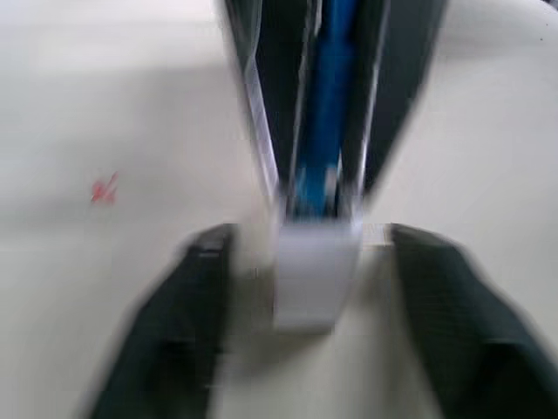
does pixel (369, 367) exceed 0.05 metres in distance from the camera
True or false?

True

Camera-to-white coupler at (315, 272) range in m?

The depth is 0.068 metres.

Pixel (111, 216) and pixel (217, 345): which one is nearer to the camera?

That's pixel (217, 345).

